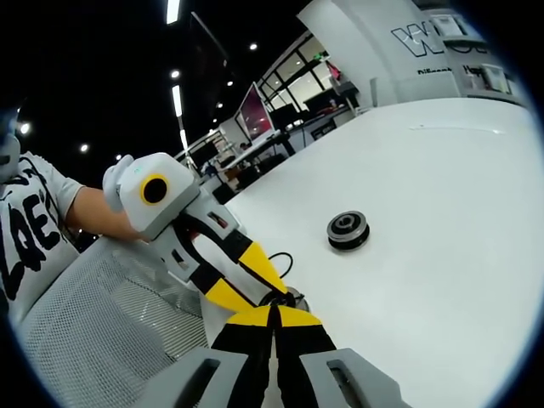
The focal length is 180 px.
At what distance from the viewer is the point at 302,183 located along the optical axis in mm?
384

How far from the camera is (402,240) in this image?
0.427 ft

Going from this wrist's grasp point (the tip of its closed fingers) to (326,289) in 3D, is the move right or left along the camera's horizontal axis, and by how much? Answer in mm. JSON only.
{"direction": "right", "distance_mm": 41}

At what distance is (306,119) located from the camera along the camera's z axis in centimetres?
214.6

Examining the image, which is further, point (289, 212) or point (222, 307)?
point (289, 212)

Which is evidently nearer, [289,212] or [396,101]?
[289,212]

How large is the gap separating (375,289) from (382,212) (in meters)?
0.096

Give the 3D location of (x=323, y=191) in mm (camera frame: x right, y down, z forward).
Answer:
(84, -43, 295)

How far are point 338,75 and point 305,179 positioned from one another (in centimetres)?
224.2

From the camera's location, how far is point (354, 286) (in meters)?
0.126

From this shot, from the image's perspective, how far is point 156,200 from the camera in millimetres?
135

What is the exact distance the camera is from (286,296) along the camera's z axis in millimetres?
131

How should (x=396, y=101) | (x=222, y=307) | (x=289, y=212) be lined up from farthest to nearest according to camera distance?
(x=396, y=101), (x=289, y=212), (x=222, y=307)

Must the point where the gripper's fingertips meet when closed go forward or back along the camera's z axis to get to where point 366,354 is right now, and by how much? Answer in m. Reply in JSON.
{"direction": "back", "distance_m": 0.049}

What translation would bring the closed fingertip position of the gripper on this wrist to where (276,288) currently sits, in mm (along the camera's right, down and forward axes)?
(-2, -6, 6)

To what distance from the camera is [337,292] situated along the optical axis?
0.130m

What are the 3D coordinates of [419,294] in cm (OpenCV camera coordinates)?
(10.1, 5.3, 8.5)

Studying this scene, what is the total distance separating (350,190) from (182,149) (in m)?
5.113

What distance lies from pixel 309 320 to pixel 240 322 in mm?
36

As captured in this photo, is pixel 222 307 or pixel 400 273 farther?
pixel 222 307

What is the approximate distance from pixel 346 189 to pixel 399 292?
0.189 meters

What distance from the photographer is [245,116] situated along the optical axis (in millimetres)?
830

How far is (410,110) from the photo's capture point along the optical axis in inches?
18.16

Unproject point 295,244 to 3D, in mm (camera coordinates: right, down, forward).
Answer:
(26, 33, 216)

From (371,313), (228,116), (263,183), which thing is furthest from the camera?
(228,116)

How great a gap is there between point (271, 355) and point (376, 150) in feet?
1.306

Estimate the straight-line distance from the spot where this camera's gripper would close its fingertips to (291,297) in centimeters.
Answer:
1.0
